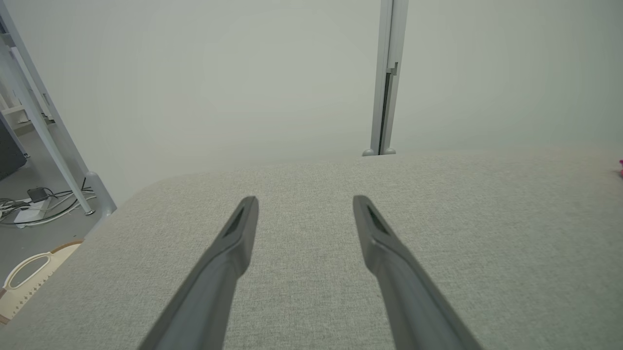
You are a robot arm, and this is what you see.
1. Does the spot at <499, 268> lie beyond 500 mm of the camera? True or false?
False.
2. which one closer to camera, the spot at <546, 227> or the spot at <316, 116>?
The spot at <546, 227>.
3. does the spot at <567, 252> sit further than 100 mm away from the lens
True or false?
True.
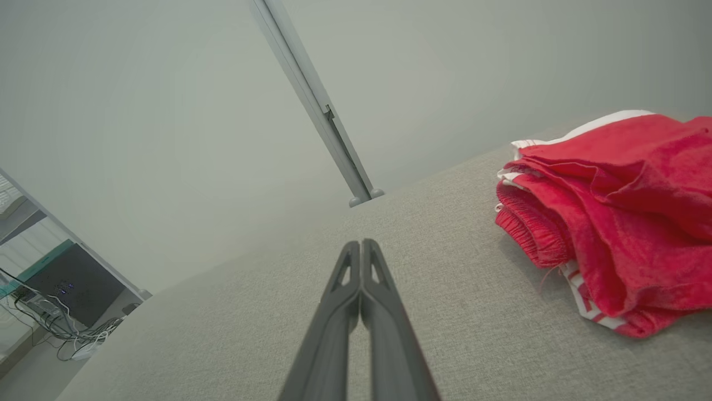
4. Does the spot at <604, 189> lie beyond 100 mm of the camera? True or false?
True.
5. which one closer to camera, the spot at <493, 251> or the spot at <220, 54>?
The spot at <493, 251>.
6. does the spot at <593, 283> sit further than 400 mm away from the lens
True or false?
False.
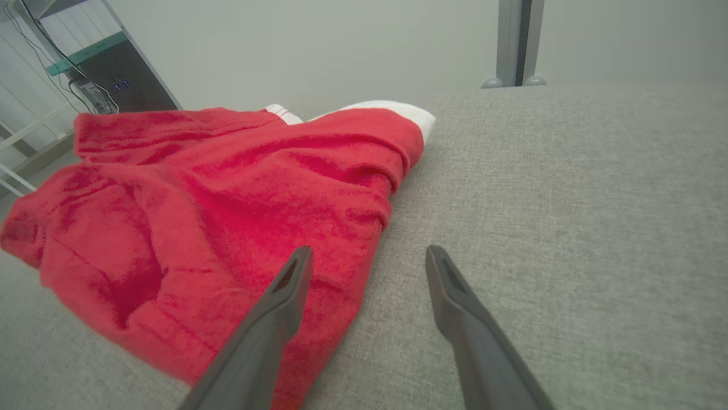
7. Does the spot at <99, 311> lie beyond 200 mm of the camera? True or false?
False.
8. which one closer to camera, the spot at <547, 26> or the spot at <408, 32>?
The spot at <547, 26>.
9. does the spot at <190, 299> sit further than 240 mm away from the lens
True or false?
False.
